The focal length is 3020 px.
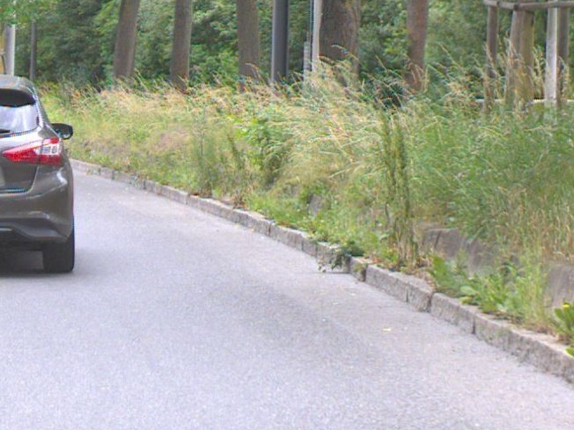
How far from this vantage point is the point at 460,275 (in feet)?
63.2

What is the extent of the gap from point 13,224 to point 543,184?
401 centimetres

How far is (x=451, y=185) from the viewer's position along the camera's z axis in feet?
75.2

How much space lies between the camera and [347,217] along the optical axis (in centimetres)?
2566

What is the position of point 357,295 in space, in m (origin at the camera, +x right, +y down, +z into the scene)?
(0.48, 0.54, 20.55)

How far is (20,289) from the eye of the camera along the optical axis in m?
20.9

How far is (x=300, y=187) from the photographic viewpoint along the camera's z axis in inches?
1184

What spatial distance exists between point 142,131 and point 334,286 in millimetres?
27203

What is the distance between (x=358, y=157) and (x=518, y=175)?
7749 millimetres

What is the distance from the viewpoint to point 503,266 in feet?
65.6

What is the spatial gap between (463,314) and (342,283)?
2959 mm

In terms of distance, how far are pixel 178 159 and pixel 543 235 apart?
22.2 m

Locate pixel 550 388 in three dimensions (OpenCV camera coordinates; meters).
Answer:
(1.29, 0.84, 14.92)

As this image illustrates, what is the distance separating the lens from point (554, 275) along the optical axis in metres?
16.6

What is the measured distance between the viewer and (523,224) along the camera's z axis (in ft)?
65.0

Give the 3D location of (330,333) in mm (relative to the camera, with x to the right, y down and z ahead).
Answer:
(256, 692, 17803)

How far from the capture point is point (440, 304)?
1978 cm
